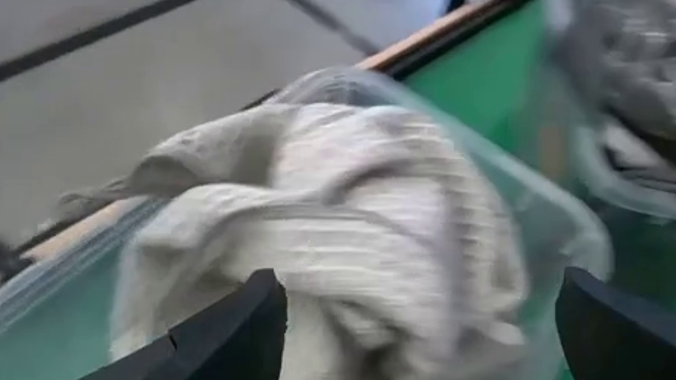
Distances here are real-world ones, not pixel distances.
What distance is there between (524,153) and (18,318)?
15.81 inches

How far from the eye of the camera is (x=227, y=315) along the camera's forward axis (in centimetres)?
8.2

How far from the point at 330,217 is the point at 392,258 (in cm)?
3.1

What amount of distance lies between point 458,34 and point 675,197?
1.149ft

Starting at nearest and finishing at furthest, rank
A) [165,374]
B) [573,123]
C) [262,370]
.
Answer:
[165,374]
[262,370]
[573,123]

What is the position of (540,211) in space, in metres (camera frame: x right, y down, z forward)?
(0.109, 0.011, 0.254)

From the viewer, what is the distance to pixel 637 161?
0.869 ft

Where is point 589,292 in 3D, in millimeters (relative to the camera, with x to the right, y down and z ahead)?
(47, 19, 87)

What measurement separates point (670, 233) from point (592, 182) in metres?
0.09

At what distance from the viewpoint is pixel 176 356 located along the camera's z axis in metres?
0.07

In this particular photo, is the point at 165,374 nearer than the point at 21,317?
Yes

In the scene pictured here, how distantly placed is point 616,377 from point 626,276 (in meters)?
0.33

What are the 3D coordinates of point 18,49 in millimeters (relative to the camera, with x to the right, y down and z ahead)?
(-1027, -452, 1670)

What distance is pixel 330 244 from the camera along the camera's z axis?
0.664 feet

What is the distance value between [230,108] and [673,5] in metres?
1.39

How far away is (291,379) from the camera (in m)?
0.20

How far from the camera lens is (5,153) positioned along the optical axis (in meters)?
1.42

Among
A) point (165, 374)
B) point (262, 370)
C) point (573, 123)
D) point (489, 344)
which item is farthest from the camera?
point (573, 123)

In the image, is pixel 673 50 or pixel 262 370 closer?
pixel 262 370

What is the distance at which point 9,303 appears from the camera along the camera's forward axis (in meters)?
0.32

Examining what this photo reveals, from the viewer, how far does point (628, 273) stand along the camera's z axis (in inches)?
13.96

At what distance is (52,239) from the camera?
35.5cm
